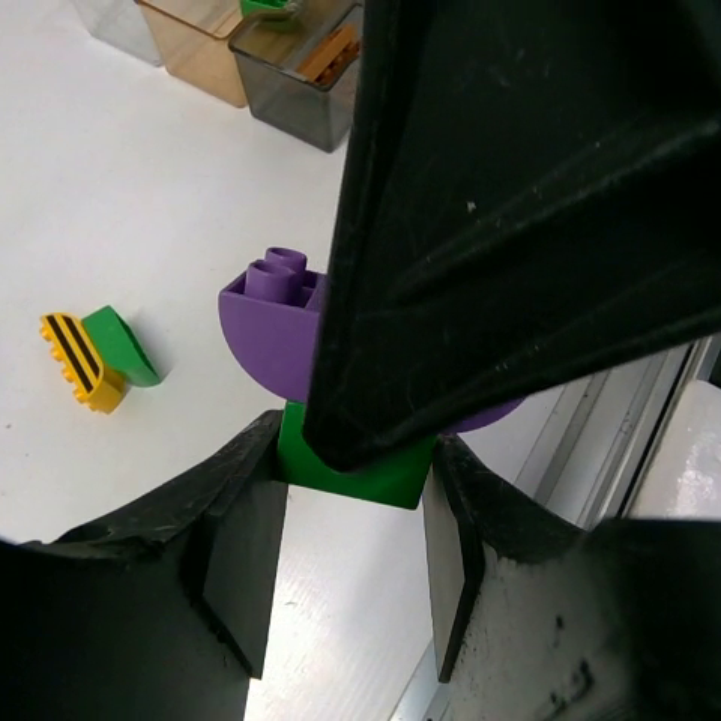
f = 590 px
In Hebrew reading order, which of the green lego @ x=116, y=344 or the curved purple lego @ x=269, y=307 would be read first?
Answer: the curved purple lego
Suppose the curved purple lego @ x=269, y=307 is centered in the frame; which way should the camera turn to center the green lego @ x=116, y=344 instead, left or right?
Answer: left
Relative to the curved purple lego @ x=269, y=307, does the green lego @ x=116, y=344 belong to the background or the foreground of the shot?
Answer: the background
